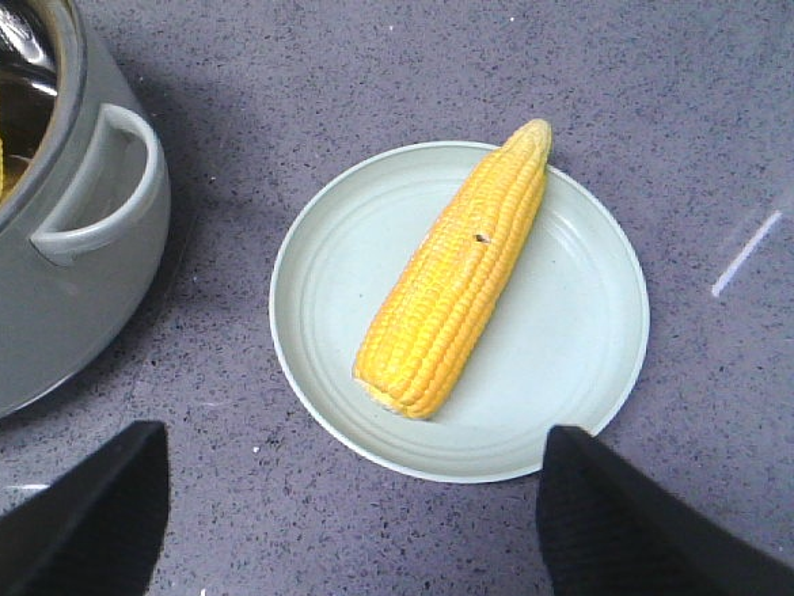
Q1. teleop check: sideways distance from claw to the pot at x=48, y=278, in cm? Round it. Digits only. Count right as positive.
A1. -13

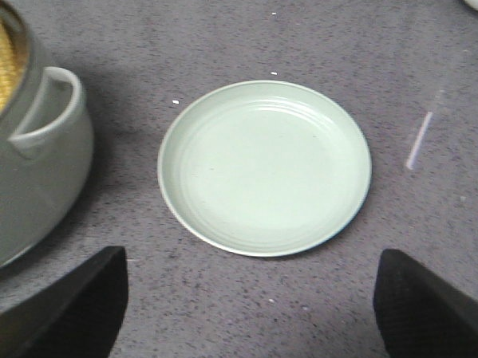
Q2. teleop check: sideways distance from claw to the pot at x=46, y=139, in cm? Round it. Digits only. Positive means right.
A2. -14

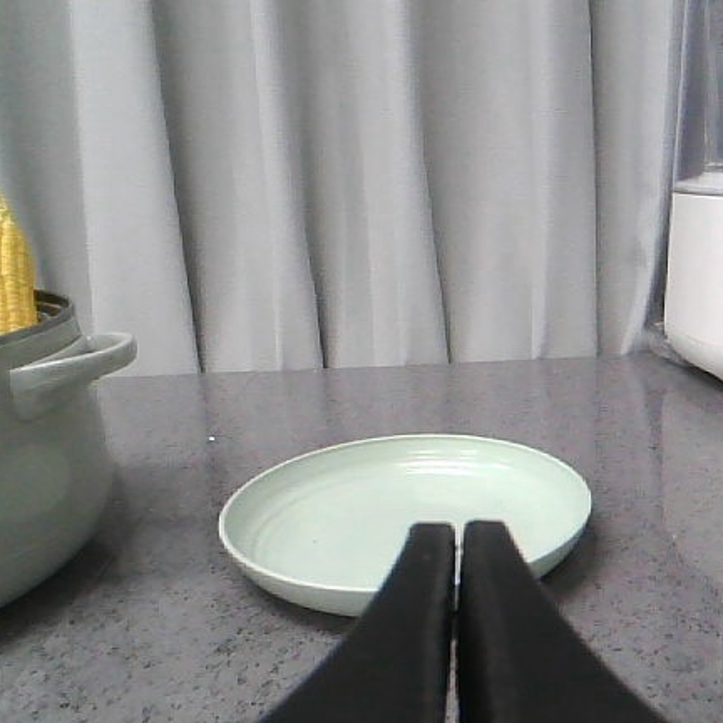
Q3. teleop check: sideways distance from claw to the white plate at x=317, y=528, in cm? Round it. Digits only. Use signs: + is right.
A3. -8

